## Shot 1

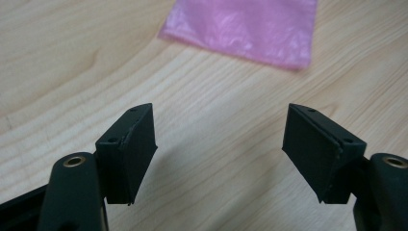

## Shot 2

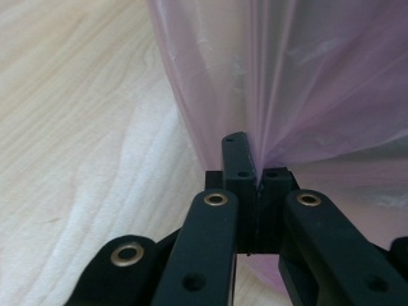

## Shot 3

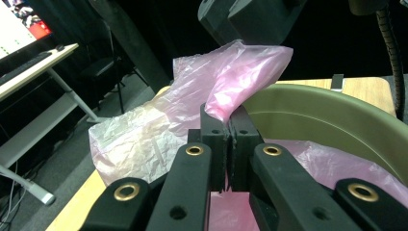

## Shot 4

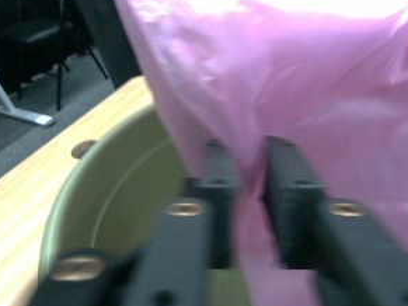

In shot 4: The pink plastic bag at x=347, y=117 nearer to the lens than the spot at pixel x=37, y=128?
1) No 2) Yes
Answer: 2
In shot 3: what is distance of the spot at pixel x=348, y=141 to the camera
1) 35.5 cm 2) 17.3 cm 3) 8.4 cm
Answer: 2
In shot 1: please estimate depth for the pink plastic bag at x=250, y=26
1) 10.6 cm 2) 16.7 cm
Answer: 2
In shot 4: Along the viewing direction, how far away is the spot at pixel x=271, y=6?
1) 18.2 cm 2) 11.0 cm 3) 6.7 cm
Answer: 2
